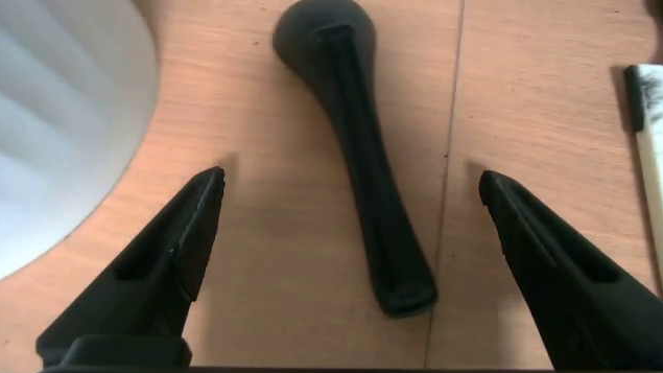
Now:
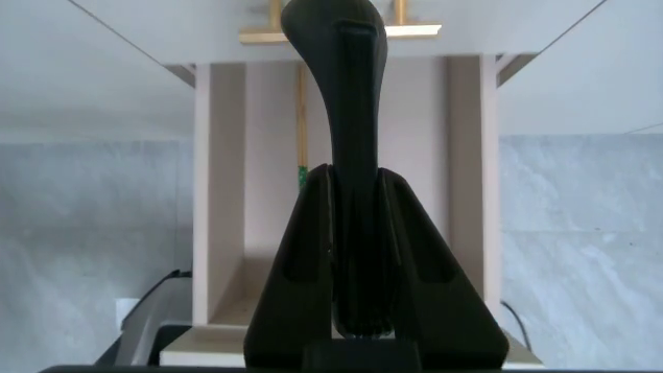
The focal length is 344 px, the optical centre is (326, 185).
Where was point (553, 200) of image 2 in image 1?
out of view
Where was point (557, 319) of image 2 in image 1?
out of view
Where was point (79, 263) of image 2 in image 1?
out of view
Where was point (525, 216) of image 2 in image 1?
out of view
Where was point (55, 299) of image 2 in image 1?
out of view
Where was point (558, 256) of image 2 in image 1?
out of view
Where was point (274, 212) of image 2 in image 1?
out of view
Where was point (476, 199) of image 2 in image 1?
out of view
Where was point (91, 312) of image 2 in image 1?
out of view
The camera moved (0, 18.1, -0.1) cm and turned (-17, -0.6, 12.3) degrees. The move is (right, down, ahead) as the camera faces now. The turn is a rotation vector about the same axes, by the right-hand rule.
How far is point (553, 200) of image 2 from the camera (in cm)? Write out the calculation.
Same point in image 1: out of view, so can't triangulate
Depth by eye ≈ 86.1 cm
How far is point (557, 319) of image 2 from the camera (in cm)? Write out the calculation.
Same point in image 1: out of view, so can't triangulate
Depth by eye ≈ 84.1 cm
